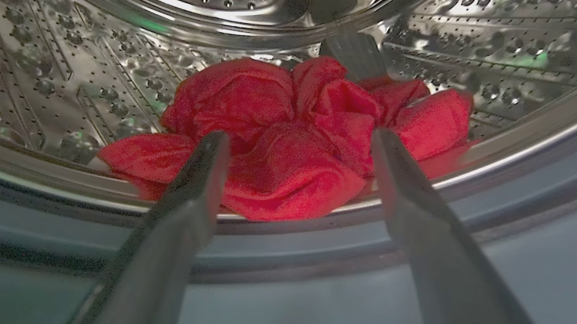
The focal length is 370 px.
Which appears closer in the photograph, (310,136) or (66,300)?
(66,300)

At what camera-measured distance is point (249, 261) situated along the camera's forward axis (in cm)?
18.0

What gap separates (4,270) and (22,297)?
0.01 m

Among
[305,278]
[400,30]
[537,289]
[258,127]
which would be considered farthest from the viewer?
[400,30]

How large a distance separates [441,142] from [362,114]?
51 mm

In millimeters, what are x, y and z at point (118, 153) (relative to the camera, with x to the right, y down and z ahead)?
(-88, -5, 195)

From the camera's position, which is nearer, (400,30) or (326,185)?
(326,185)

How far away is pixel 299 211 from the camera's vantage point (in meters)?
0.17

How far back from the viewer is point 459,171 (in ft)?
0.61

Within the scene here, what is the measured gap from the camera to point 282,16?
1.388ft

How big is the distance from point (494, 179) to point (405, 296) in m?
0.07

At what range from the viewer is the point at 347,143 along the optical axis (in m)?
0.21

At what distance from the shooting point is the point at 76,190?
0.17m

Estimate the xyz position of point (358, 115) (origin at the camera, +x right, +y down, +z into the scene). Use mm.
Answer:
(44, -30, 229)

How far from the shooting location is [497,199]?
165 millimetres

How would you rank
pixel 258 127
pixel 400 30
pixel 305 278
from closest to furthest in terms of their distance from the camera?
pixel 305 278
pixel 258 127
pixel 400 30

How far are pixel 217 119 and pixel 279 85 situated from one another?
4.9 cm

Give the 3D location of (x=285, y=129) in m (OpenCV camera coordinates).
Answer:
(-0.002, -0.019, 0.212)

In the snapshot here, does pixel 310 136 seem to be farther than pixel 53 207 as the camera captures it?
Yes

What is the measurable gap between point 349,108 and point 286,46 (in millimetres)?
208

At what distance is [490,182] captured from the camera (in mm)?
172

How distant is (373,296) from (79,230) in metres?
0.13

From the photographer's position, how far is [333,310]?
164 millimetres
